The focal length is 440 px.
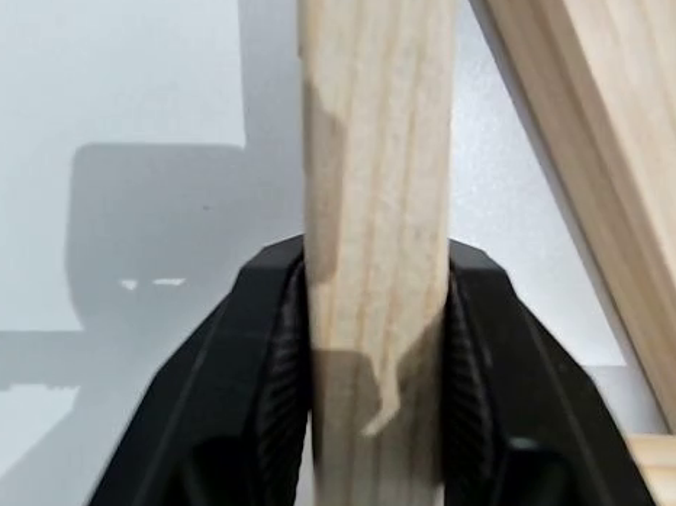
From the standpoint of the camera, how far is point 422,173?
0.07 m

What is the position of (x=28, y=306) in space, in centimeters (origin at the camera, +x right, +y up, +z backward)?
(-8.0, -1.4, -12.2)

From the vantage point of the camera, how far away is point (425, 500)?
0.07m

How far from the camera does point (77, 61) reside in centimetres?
11.2

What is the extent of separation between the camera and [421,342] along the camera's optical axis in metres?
0.07

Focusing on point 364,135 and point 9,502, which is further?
point 9,502

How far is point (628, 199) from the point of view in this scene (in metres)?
0.10

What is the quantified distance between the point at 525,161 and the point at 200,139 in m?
0.09

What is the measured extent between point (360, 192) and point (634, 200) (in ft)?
0.24

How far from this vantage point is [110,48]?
112 millimetres

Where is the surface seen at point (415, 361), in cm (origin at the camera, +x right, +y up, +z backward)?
(1.3, -1.7, -7.0)

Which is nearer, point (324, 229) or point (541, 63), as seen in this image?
point (324, 229)

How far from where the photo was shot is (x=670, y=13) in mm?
90

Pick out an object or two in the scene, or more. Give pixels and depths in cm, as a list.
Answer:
- loose leg [373,166]: 6.6 cm

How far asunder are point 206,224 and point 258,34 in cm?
5.1

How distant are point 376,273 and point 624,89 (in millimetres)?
74

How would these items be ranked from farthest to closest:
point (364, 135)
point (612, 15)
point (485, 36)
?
point (485, 36) → point (612, 15) → point (364, 135)

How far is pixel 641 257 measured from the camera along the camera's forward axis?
0.10m
